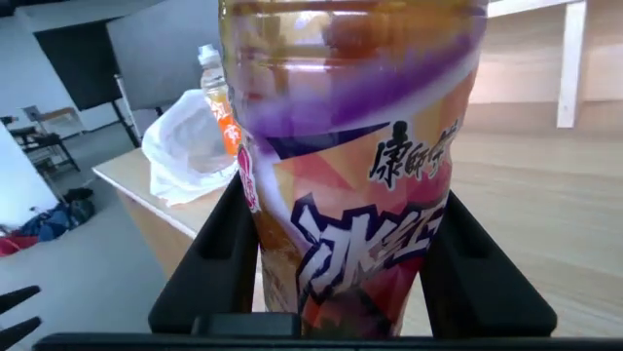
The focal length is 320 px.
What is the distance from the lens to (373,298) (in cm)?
8.9

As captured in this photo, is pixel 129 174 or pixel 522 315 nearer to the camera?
pixel 522 315

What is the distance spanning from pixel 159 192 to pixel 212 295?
1.973 feet

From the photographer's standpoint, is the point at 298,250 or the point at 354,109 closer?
the point at 354,109

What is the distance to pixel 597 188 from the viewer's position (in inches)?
12.24

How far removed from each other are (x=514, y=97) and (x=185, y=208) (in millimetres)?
592

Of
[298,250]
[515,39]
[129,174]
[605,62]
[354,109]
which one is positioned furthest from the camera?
[129,174]

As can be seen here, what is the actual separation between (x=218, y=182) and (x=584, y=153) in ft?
1.694

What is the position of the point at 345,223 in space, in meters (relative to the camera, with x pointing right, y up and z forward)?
(0.008, -0.010, 0.074)

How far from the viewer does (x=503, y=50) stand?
519 millimetres

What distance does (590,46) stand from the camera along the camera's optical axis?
16.51 inches

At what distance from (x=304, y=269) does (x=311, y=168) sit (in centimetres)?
3.0

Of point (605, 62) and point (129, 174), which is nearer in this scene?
point (605, 62)

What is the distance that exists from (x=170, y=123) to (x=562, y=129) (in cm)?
66.8

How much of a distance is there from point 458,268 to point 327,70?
0.056 m

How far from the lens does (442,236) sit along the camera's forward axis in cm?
8.7

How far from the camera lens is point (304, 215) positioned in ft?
0.248

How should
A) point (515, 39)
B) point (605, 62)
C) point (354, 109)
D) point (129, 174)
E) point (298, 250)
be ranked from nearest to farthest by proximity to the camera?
point (354, 109) < point (298, 250) < point (605, 62) < point (515, 39) < point (129, 174)

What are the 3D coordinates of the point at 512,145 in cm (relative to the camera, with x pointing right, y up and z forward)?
(27.1, 4.4, 42.6)

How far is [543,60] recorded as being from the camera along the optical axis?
487mm

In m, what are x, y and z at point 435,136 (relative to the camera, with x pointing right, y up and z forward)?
(0.027, 0.009, 0.070)

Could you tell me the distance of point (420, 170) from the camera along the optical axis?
0.236ft

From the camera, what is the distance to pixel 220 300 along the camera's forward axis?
7.0 centimetres
